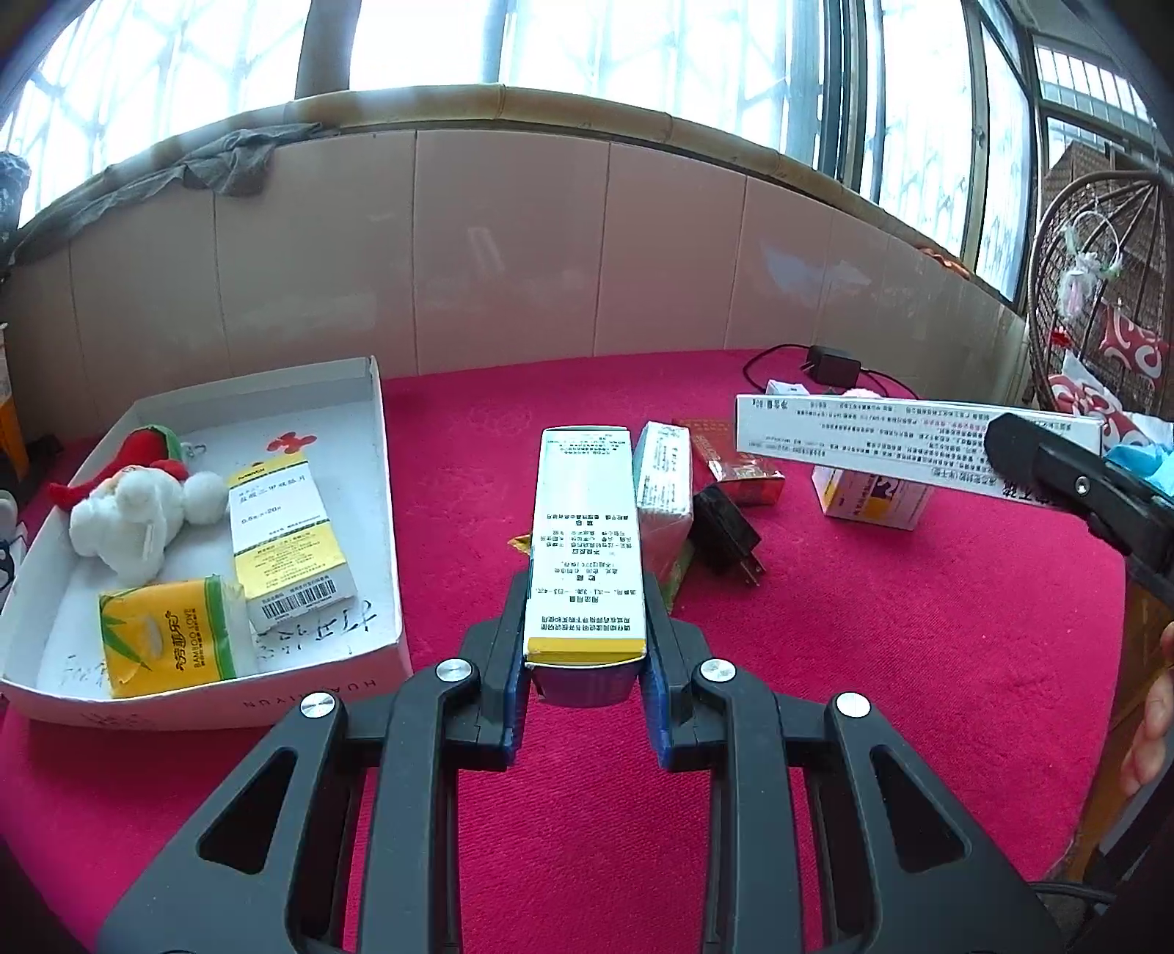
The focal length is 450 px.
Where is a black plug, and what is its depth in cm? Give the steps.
Pixel: (727, 540)
Edges: (700, 558), (748, 522)
Size in pixels = sqrt((748 - 700)^2 + (558 - 522)^2) = 60 px
Actual size: about 3.3 cm
Distance = focal length * actual size / size in pixels = 450 * 3.3 / 60 = 24.8 cm
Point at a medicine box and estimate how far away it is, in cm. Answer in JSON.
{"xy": [290, 544], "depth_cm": 18.3}
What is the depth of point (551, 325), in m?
0.471
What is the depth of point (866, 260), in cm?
61.4
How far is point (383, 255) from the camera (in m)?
0.359
